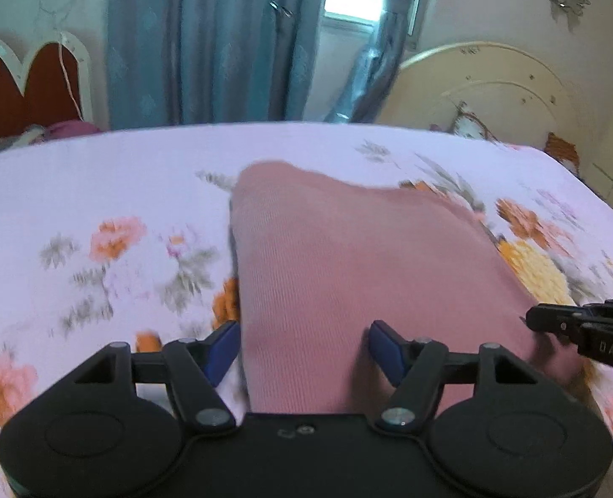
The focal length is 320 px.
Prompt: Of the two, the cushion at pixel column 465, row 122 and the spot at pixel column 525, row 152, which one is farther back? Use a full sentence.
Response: Between the cushion at pixel column 465, row 122 and the spot at pixel column 525, row 152, the one lying at greater depth is the cushion at pixel column 465, row 122.

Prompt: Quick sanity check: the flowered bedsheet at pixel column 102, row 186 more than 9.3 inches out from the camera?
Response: yes

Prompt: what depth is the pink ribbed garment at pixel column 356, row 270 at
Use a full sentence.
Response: Looking through the camera, the pink ribbed garment at pixel column 356, row 270 is about 7.9 inches away.

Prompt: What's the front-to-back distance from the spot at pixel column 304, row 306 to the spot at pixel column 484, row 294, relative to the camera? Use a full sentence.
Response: Along the optical axis, the spot at pixel column 484, row 294 lies beyond the spot at pixel column 304, row 306 by 1.7 inches.

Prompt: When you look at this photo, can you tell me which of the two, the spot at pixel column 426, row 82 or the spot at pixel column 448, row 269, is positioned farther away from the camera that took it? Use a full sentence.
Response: Checking the spot at pixel column 426, row 82 against the spot at pixel column 448, row 269, the farther from the camera turns out to be the spot at pixel column 426, row 82.

